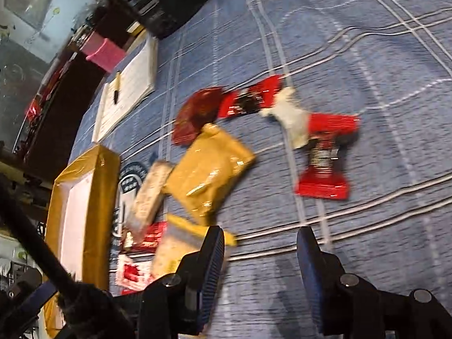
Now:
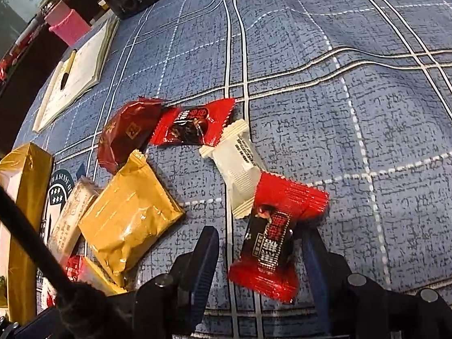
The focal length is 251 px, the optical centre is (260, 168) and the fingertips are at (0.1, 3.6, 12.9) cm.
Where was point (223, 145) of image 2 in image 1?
[279, 104]
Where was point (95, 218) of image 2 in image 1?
[179, 176]
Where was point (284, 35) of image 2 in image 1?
[305, 27]
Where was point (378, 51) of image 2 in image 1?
[376, 25]
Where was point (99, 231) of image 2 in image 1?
[185, 183]
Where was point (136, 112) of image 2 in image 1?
[203, 96]
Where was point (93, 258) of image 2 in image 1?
[179, 210]
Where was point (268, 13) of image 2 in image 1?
[290, 13]
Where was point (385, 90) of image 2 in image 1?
[384, 49]
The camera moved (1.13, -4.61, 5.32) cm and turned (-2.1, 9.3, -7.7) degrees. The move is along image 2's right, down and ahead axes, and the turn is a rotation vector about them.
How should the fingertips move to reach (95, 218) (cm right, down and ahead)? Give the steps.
Same point in image 1: (179, 176)
Lens distortion: too large to triangulate
Depth ≈ 13.9 cm
Right of the camera ≈ -11.1 cm
Down from the camera ≈ 3.4 cm
Offset = (right, down, depth) - fingertips = (-11.1, 3.4, 13.9) - (0.1, 3.6, 12.9) = (-11.2, -0.2, 1.0) cm
Between the fingers? no
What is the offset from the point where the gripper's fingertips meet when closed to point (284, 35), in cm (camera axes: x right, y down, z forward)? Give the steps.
Same point in image 1: (305, 27)
Lens distortion: too large to triangulate
Depth ≈ 17.8 cm
Right of the camera ≈ 1.9 cm
Down from the camera ≈ -10.6 cm
Offset = (right, down, depth) - fingertips = (1.9, -10.6, 17.8) - (0.1, 3.6, 12.9) = (1.8, -14.2, 4.9) cm
Between the fingers? no
